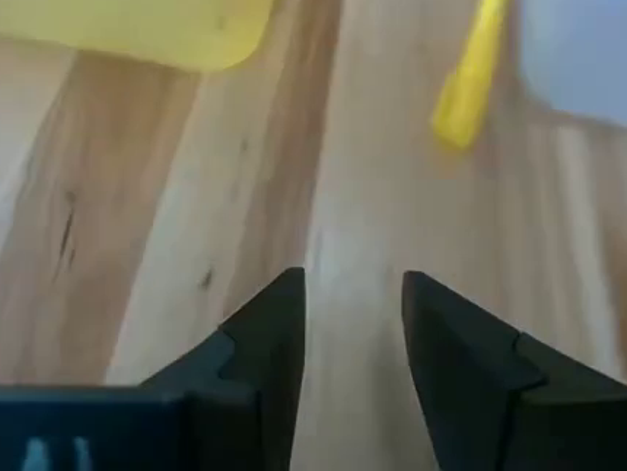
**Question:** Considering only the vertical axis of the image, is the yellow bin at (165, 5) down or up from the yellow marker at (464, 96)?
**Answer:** Up.

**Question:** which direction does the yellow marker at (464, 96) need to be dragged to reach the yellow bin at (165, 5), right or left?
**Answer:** Left.

